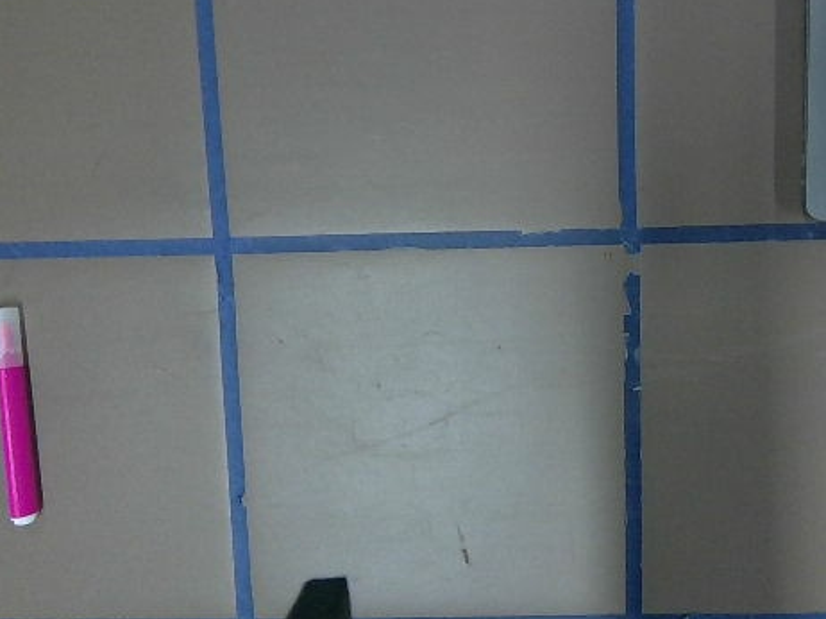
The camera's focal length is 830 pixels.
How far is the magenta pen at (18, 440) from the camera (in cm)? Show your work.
Actual size ≈ 12.9 cm
Opposite edges: (4, 309), (27, 522)
Size in pixels = √((27 - 4)² + (522 - 309)²) = 214 px
Distance = focal length · actual size / size in pixels = 830 · 12.9 / 214 = 50.0 cm
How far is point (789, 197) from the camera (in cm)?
46.7
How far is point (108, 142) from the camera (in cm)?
46.7
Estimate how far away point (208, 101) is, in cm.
46.3
